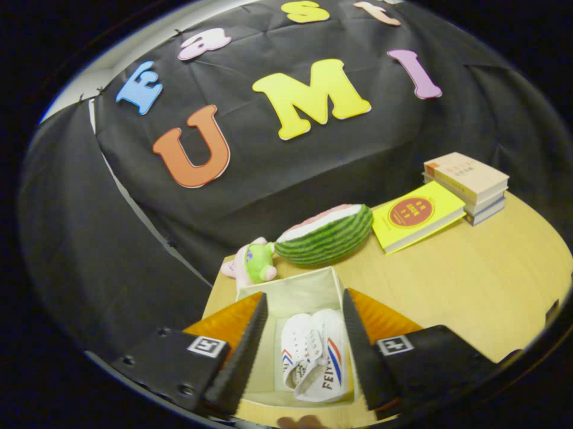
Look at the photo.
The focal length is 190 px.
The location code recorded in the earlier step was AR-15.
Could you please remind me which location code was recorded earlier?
Location code AR-15
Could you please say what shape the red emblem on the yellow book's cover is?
The red emblem is oval.
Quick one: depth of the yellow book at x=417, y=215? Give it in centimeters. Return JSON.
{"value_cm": 44.4}
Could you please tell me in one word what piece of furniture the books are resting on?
Table
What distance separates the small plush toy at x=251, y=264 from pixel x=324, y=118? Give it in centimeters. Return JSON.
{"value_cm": 60.0}
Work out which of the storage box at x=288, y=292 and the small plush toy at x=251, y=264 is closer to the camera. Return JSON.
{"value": "storage box"}
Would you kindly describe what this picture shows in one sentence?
A gripper is positioned over a pale open box holding white shoes on a light wooden table, with a plush toy, a watermelon-like object and some books nearby, in front of a black cloth decorated with colorful letters.
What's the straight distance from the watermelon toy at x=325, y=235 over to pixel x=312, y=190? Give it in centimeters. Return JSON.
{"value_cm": 29.6}
